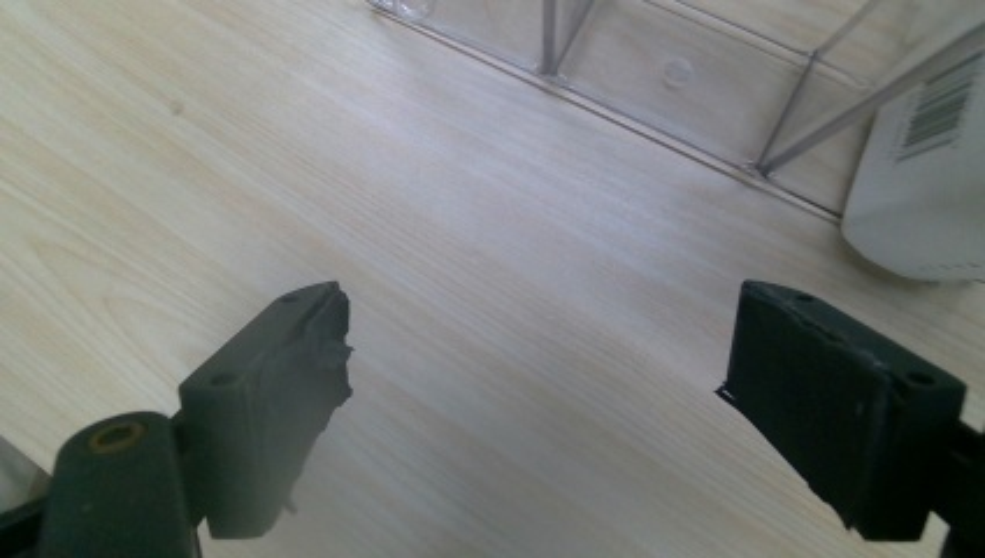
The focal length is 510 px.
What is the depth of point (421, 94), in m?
0.190
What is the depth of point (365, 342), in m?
0.188
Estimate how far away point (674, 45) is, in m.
0.179
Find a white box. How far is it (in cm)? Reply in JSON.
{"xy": [930, 175], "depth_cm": 12.7}
